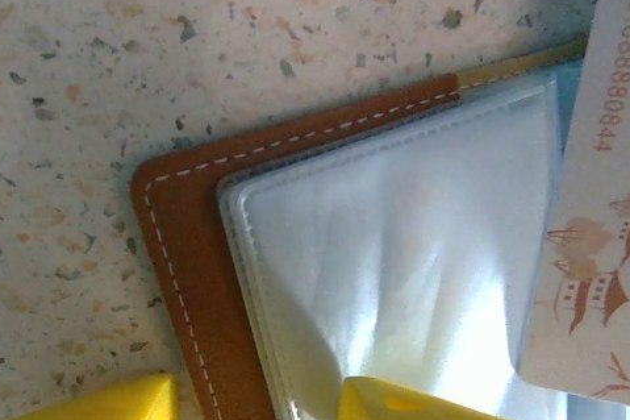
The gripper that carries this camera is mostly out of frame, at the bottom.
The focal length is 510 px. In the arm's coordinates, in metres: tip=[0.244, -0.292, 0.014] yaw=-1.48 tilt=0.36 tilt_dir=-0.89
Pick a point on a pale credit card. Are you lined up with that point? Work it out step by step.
Pale credit card: at (599, 341)
Spot straight below the gripper: (259, 400)
Error right in the image ~ 0.062 m
Error up in the image ~ 0.008 m
Image right, in the arm's axes = (cos(yaw), sin(yaw)) = (cos(-1.48), sin(-1.48)) = (0.091, -0.996)
Image up, in the arm's axes = (-sin(yaw), cos(yaw)) = (0.996, 0.091)
Move = error right * image right + error up * image up = 0.062 * (0.091, -0.996) + 0.008 * (0.996, 0.091) = (0.014, -0.061) m
Goal = tip + move = (0.244, -0.292) + (0.014, -0.061) = (0.258, -0.353) m
Length of the move = sqrt(0.014**2 + (-0.061)**2) = 0.063 m
Lined up (within 0.02 m)? 0.063 >= 0.02, so no
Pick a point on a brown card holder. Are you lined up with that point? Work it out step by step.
Brown card holder: at (175, 186)
Spot straight below the gripper: (259, 400)
Error right in the image ~ -0.013 m
Error up in the image ~ 0.040 m
Image right, in the arm's axes = (cos(yaw), sin(yaw)) = (cos(-1.48), sin(-1.48)) = (0.091, -0.996)
Image up, in the arm's axes = (-sin(yaw), cos(yaw)) = (0.996, 0.091)
Move = error right * image right + error up * image up = -0.013 * (0.091, -0.996) + 0.040 * (0.996, 0.091) = (0.039, 0.017) m
Goal = tip + move = (0.244, -0.292) + (0.039, 0.017) = (0.283, -0.275) m
Length of the move = sqrt(0.039**2 + 0.017**2) = 0.043 m
Lined up (within 0.02 m)? 0.043 >= 0.02, so no
